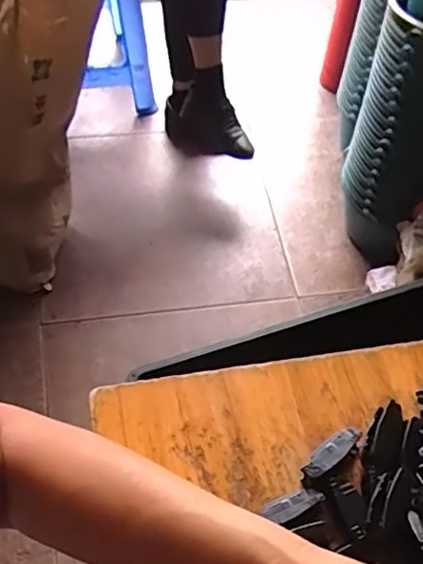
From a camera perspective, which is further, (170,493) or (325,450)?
(325,450)

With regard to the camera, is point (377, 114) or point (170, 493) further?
point (377, 114)

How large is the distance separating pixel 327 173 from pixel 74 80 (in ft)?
2.44

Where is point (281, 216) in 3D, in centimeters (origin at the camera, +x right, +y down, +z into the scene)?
(18.4, -15.2, 155.7)

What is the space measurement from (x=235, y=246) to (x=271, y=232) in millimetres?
109

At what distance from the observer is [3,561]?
95.8 cm

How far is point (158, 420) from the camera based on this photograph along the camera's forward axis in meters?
0.37

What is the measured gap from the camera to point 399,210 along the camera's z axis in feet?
4.61

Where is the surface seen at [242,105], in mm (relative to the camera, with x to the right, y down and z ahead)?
(81, -422, 1601)

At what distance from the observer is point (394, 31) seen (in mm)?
1174

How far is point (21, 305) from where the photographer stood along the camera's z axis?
1296 millimetres

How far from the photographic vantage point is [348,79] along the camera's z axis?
1.58 metres

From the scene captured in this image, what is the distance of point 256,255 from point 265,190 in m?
0.19

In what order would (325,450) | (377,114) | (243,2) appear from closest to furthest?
(325,450)
(377,114)
(243,2)

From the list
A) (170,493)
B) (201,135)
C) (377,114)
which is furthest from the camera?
(201,135)

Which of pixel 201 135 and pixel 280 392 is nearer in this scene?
pixel 280 392

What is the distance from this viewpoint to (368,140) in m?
1.31

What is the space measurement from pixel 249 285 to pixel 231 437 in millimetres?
1052

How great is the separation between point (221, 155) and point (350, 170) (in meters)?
0.40

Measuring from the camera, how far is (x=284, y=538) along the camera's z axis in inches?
9.31

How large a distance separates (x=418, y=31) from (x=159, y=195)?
76.6 cm

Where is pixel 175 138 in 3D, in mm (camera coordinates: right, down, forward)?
(-97, -367, 1710)

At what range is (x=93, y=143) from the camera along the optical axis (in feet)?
5.53
